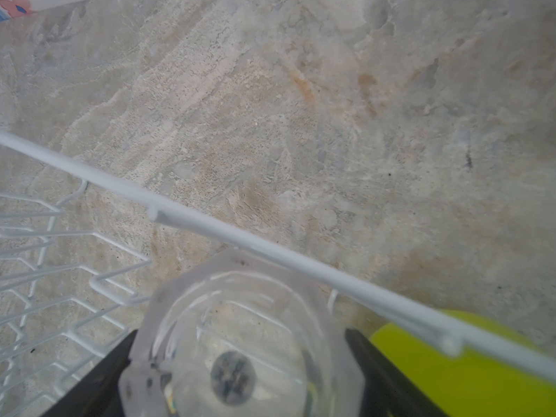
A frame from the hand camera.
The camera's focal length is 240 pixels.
Depth estimate for the surface at (239, 80), please.
A. 8.9cm B. 77.7cm C. 18.4cm D. 37.8cm
C.
Give me the range from the camera to the surface at (78, 275).
A. 33.5cm B. 18.9cm
B.
Give me the direct distance from the surface at (108, 298) to the surface at (422, 405).
A. 38.0cm B. 21.7cm
B.
Compute the depth of the surface at (446, 70) in camera coordinates.
A. 29.8cm B. 17.3cm C. 88.4cm D. 51.3cm
B.
Does the surface at (108, 298) lie farther from the camera than the surface at (422, 405)?
A. Yes B. No
A.
In this picture, how far from the camera is the surface at (496, 143)?
A. 16.9cm B. 26.0cm C. 11.0cm
A.
